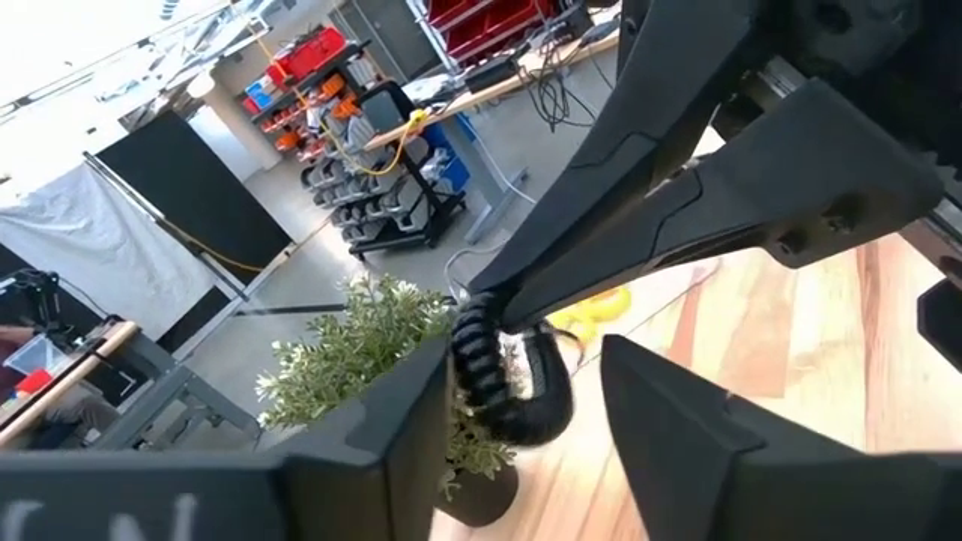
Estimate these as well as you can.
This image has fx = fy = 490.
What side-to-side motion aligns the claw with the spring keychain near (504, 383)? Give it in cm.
0.6 centimeters left.

